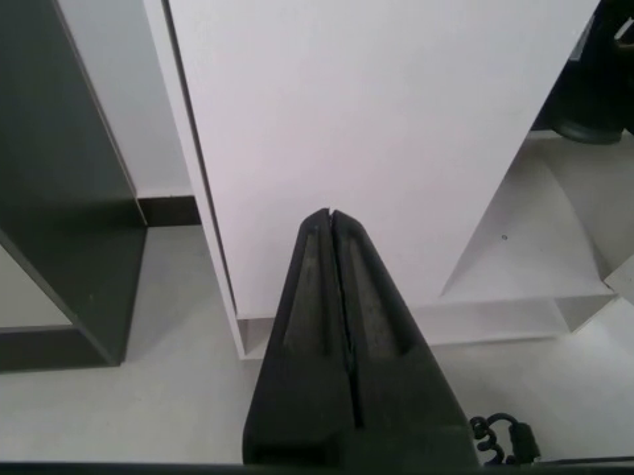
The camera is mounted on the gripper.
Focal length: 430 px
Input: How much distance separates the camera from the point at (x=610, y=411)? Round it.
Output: 18 inches
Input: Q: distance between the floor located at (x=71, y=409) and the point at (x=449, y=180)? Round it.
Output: 16 inches
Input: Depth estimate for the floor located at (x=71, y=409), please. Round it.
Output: 16 inches
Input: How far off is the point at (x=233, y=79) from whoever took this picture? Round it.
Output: 8 inches
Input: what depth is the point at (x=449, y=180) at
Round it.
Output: 10 inches
